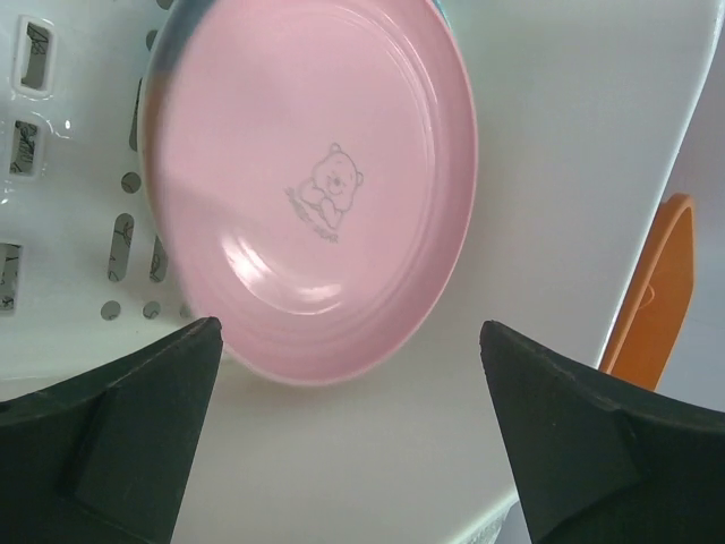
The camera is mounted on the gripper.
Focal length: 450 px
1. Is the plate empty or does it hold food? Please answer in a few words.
It is empty.
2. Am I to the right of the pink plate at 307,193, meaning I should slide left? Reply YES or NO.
YES
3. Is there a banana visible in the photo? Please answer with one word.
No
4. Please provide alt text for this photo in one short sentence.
A pink plate with a cartoon bear design lies between the dark jaws of a gripper, beside a white perforated rack.
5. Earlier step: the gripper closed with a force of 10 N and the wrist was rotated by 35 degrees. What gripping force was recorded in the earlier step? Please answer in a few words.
10 N
